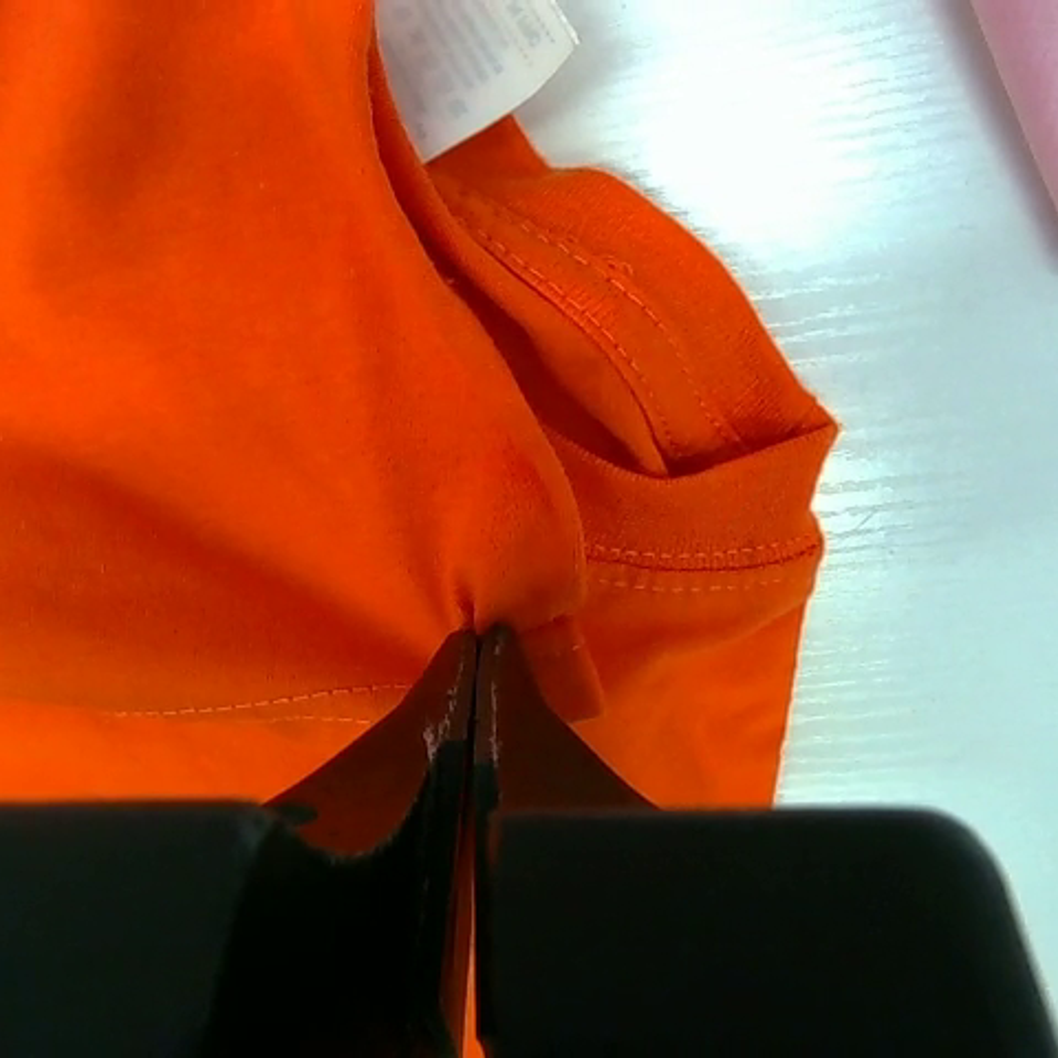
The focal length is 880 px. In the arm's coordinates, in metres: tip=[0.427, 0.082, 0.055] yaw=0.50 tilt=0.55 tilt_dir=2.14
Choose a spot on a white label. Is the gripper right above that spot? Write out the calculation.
White label: at (468, 69)
Spot straight below the gripper: (492, 606)
Offset right in the image ≈ -0.001 m
Offset up in the image ≈ 0.092 m
Image right, in the arm's axes = (cos(yaw), sin(yaw)) = (cos(0.50), sin(0.50)) = (0.878, 0.479)
Image up, in the arm's axes = (-sin(yaw), cos(yaw)) = (-0.479, 0.878)
Move = offset right × image right + offset up × image up = -0.001 × (0.878, 0.479) + 0.092 × (-0.479, 0.878) = (-0.045, 0.080) m
Target = tip + move = (0.427, 0.082) + (-0.045, 0.080) = (0.382, 0.162) m
Length of the move = √((-0.045)² + 0.080²) = 0.092 m
Lined up (within 0.02 m)? 0.092 ≥ 0.02, so no
